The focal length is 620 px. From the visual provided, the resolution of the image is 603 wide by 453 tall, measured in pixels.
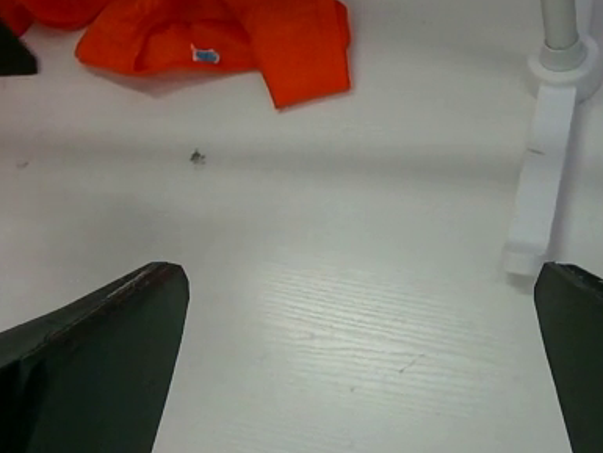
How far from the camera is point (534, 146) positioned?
1.439 feet

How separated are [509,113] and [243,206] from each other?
232mm

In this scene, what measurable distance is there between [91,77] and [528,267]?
49.7 centimetres

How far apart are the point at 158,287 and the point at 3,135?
0.612 m

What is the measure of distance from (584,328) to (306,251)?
1.230ft

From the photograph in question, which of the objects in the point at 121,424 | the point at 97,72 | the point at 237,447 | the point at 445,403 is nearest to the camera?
the point at 121,424

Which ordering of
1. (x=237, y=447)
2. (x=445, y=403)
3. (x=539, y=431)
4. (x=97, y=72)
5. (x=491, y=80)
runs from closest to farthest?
(x=539, y=431) < (x=445, y=403) < (x=237, y=447) < (x=491, y=80) < (x=97, y=72)

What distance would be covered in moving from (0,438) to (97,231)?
1.654 feet

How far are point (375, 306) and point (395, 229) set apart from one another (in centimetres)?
6.2

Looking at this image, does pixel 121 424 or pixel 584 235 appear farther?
pixel 584 235

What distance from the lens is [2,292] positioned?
56.8cm

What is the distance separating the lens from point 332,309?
45.6 centimetres

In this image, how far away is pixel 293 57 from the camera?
56.2 cm

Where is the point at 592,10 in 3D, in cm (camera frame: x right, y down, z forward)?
(25.0, -18.6, 49.9)

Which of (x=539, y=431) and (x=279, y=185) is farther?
(x=279, y=185)

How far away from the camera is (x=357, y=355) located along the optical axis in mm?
434

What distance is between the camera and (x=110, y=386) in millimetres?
113

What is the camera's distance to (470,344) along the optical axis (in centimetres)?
41.0

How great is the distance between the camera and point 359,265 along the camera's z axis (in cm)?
46.5

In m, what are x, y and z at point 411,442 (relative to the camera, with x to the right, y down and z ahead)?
(0.070, 0.137, 0.395)

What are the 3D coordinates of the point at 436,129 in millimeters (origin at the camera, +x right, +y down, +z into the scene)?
(111, -80, 497)

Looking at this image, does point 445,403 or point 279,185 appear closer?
point 445,403

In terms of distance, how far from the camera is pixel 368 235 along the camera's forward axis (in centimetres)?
47.4
